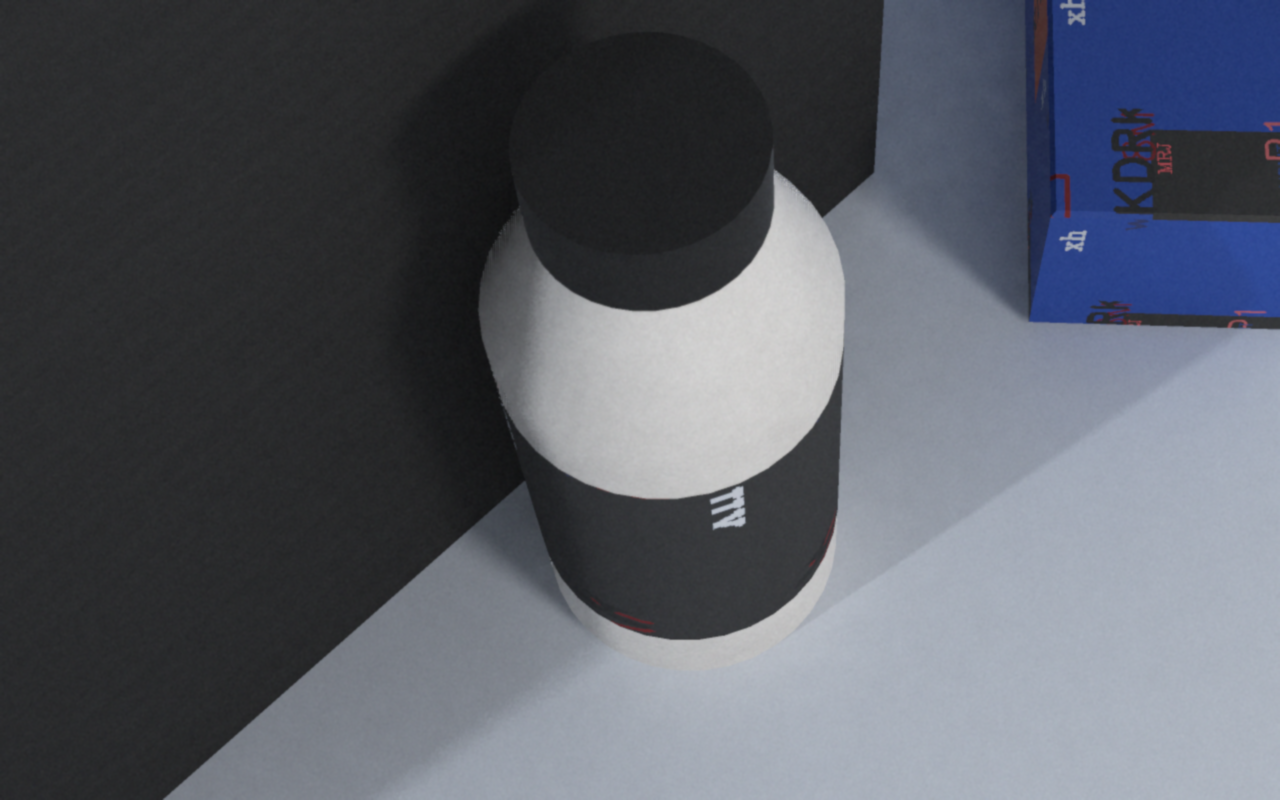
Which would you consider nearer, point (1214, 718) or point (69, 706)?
point (69, 706)

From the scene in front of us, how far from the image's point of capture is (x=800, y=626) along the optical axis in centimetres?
32.5

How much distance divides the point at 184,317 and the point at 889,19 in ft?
0.599

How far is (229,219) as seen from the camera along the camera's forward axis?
22.9 centimetres

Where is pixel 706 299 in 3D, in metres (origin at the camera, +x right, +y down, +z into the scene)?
(0.008, -0.012, 0.236)

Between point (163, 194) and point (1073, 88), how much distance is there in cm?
16.3

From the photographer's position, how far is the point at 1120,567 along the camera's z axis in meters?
0.325

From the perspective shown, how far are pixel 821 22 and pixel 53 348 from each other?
0.135 meters

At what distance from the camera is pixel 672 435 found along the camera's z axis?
247 mm

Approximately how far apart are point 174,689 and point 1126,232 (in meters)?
0.162

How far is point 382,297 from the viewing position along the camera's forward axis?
266 millimetres

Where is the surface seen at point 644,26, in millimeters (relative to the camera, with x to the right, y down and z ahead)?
(1, -50, 268)

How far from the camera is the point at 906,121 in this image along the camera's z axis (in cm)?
36.6

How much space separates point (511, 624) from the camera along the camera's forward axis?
329mm

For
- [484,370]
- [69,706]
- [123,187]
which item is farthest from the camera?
[484,370]

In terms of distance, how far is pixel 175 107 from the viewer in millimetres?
209

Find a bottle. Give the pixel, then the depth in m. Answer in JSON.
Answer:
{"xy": [668, 352], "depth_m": 0.239}

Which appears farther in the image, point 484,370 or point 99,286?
point 484,370
